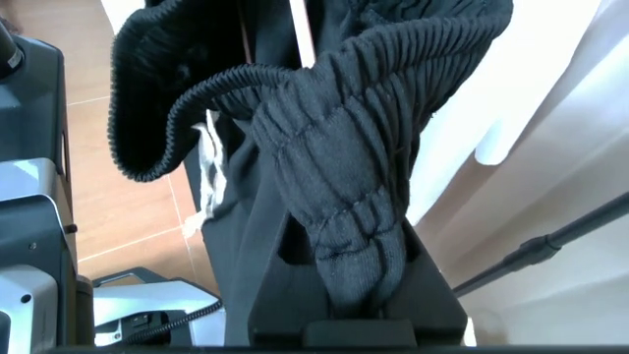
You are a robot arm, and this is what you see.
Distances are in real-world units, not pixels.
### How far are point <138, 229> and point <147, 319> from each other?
0.478 m

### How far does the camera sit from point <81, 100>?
1.500 m

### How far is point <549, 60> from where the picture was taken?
0.532 m

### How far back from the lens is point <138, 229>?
1.222 m

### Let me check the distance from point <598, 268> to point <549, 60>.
0.510 m

